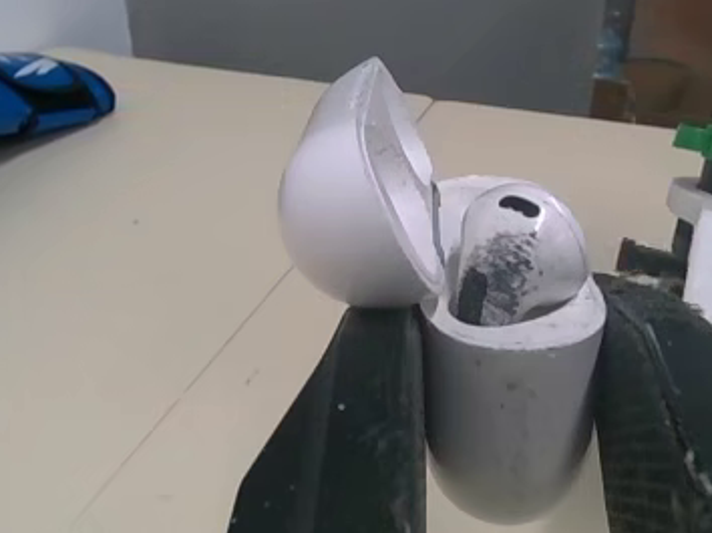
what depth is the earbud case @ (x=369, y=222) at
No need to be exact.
3 in, roughly.
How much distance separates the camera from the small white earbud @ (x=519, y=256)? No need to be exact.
3 in from the camera.
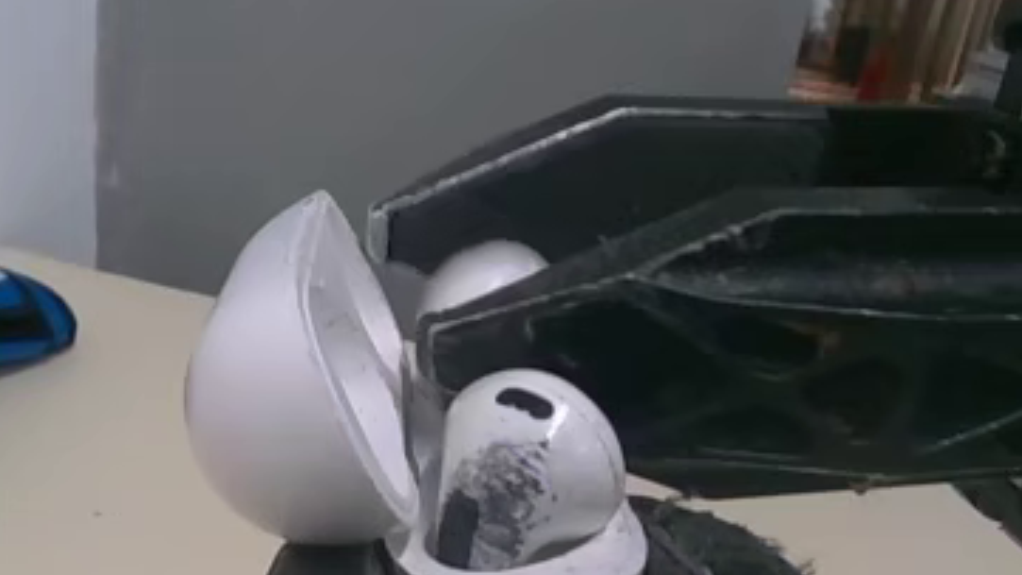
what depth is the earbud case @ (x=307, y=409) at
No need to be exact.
3 in, roughly.
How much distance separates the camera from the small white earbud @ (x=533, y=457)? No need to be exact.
3 in from the camera.
